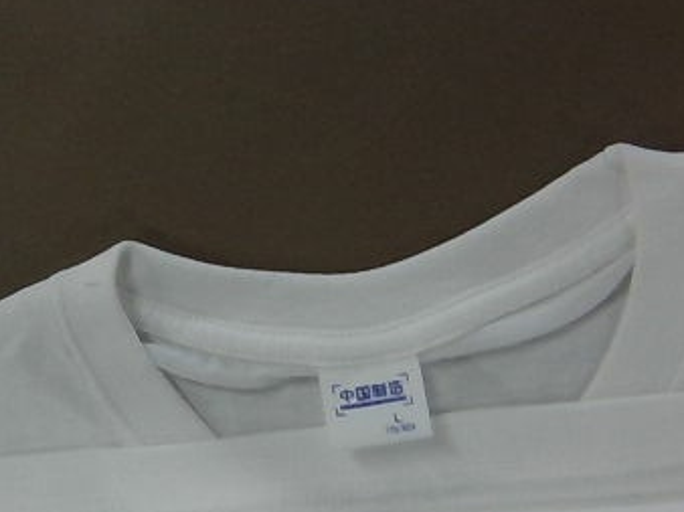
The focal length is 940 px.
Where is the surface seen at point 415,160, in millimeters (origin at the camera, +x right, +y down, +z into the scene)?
(22, -28, 281)

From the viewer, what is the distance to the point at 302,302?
0.29 m

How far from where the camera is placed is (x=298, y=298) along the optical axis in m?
0.29

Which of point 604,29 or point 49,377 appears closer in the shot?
point 604,29

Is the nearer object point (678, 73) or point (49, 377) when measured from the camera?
point (678, 73)

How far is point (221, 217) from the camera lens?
0.29 metres

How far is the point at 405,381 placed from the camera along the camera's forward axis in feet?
0.94

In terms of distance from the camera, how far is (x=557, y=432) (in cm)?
28.4

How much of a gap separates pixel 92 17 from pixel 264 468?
151mm

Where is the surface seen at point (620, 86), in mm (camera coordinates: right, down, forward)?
(77, -48, 273)

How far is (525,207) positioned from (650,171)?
35 millimetres

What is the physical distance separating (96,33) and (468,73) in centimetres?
11.4

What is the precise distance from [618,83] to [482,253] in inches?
2.38

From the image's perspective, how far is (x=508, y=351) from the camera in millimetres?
285

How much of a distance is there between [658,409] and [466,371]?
0.05m

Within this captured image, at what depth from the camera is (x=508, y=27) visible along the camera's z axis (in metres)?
0.27

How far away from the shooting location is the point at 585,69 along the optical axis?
0.897ft

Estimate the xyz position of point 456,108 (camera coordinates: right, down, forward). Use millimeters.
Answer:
(33, -43, 278)

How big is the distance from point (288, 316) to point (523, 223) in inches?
2.94

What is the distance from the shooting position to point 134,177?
289 mm
